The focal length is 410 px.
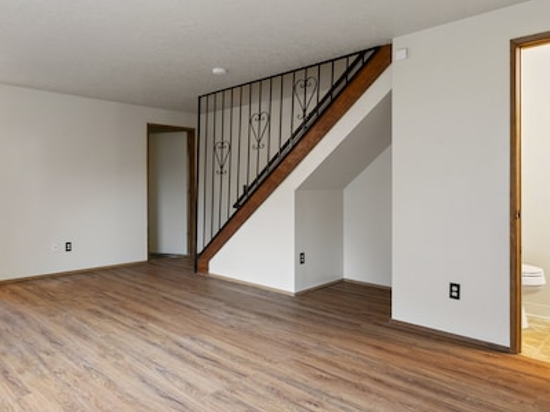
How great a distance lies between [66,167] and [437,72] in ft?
14.1

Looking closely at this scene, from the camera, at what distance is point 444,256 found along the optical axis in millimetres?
3190

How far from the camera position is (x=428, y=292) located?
328 cm

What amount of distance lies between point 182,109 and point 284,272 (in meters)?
3.23

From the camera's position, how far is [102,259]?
539cm

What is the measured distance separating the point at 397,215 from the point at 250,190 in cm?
187

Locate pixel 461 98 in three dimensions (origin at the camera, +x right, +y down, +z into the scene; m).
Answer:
(1.31, -0.77, 3.10)

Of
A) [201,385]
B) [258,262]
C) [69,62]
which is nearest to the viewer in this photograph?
[201,385]

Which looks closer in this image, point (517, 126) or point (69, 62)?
point (517, 126)

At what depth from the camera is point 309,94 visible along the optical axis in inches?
204

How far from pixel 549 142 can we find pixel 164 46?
135 inches

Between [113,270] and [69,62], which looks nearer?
[69,62]

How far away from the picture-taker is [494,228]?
2974 mm

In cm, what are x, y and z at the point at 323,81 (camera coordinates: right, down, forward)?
(54, -146, 490)

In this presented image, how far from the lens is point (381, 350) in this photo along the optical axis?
294 cm

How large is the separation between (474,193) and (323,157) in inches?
54.0

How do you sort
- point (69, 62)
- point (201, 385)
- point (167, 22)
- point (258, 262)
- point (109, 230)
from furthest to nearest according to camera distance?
point (109, 230) → point (258, 262) → point (69, 62) → point (167, 22) → point (201, 385)

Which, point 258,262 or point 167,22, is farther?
point 258,262

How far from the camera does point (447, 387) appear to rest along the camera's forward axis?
242 cm

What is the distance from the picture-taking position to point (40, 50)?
10.9 feet

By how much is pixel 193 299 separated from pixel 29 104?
3.07 meters

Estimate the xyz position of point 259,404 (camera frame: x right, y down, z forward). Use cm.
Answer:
(-9, 102, 214)

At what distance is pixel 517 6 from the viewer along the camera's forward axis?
2.85 metres
